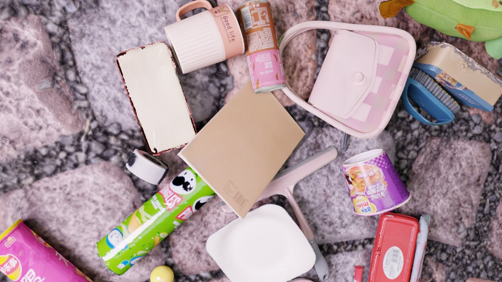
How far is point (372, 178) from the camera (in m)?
0.625
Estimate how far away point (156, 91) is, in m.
0.538
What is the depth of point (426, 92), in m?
0.679
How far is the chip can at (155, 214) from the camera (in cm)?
60.2
